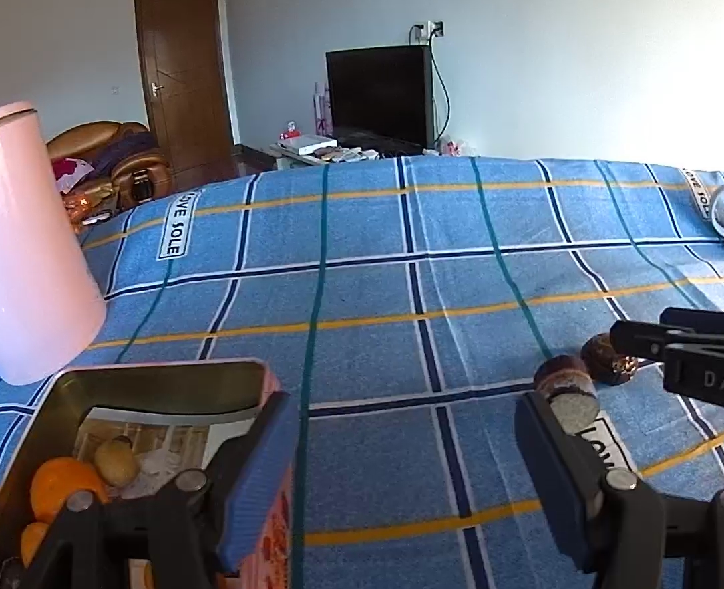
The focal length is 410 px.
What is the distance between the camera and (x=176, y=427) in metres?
0.220

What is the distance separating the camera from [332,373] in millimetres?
252

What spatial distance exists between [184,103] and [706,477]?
4.554 metres

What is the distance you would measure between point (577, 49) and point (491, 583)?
4.699ft

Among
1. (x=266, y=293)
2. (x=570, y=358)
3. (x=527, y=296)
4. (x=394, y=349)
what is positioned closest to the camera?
(x=570, y=358)

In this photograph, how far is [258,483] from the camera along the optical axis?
0.277ft

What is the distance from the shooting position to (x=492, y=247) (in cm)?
35.8

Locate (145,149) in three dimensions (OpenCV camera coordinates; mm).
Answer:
(-1810, -1176, 2887)

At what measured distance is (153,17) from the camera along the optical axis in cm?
297.5

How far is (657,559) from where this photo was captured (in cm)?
4.4

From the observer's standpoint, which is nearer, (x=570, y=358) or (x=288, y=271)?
(x=570, y=358)

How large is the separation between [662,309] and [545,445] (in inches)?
10.71

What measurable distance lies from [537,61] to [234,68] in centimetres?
348.5

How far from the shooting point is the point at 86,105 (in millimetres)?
2948

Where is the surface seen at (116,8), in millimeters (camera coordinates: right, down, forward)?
(-2463, -2703, 2671)

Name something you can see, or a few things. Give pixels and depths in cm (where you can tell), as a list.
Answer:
- pink kettle [13,245]
- pale yellowish fruit [115,460]: 17.8 cm
- blue checked cloth [417,252]: 36.0 cm
- open pink tin [274,546]: 14.0 cm

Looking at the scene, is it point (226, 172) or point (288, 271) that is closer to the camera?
point (288, 271)

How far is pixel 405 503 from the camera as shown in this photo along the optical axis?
0.573 feet
